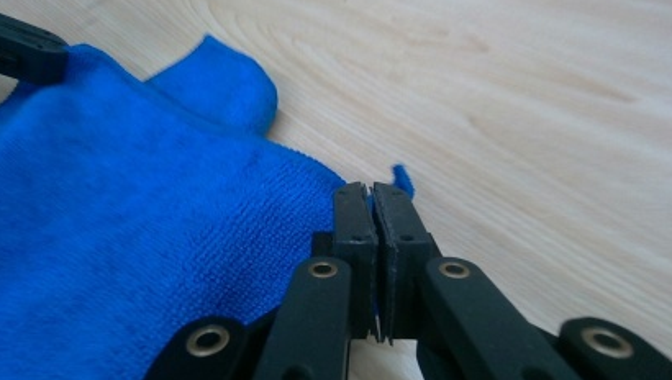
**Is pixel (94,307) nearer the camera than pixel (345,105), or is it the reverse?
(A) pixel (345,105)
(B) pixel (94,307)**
(B)

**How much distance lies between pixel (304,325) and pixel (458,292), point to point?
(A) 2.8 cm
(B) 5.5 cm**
(A)

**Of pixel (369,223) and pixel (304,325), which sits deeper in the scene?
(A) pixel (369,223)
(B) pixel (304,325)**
(A)

